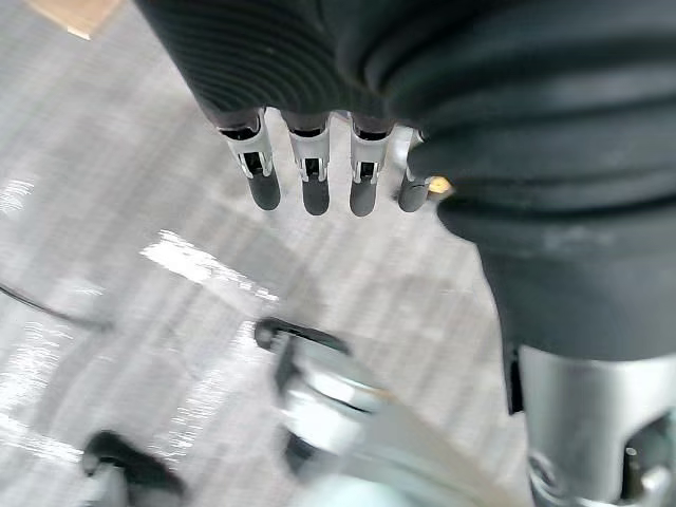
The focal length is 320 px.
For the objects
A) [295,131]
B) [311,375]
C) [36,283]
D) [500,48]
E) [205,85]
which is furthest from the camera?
[36,283]

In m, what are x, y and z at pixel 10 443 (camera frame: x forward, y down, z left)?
(0.495, 0.283, 0.536)

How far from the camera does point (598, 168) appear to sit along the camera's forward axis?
0.149ft

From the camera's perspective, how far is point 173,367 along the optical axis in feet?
1.784

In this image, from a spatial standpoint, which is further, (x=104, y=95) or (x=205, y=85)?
(x=104, y=95)

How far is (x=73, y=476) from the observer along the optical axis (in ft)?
1.670

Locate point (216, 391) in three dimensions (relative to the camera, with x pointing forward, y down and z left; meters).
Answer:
(0.554, 0.219, 0.227)

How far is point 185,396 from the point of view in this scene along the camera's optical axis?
54.7 cm

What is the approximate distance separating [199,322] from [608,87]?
1.958 feet

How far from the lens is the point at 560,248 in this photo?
0.167 ft

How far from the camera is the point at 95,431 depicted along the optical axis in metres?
0.522

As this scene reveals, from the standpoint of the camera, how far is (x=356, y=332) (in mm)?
584

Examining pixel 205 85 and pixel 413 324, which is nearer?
pixel 205 85

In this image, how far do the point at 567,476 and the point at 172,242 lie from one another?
592mm

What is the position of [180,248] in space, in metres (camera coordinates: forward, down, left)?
(0.544, -0.028, 0.284)

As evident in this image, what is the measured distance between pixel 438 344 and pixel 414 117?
1.969 feet

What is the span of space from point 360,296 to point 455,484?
399mm

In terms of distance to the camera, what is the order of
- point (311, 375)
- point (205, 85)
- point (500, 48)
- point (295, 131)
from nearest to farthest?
point (500, 48) < point (205, 85) < point (295, 131) < point (311, 375)

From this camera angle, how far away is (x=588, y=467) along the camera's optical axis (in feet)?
0.202

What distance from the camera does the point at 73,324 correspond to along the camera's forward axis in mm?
518

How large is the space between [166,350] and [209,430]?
0.158m

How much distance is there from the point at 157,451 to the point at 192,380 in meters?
0.128

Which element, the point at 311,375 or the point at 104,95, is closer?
the point at 311,375
